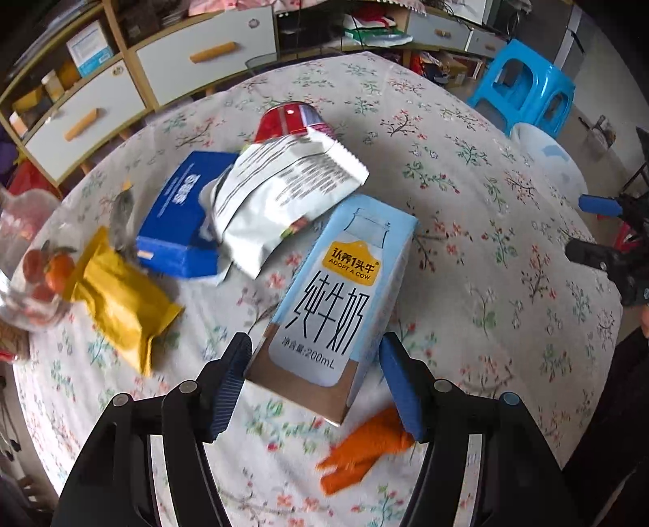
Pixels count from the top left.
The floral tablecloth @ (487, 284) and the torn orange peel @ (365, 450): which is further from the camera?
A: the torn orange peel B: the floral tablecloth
B
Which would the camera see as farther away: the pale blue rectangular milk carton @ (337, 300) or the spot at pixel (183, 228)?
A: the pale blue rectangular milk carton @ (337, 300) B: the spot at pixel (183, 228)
B
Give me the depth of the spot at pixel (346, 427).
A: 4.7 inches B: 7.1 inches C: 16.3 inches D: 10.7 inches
A
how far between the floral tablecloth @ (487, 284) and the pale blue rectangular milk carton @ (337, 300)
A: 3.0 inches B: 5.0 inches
B
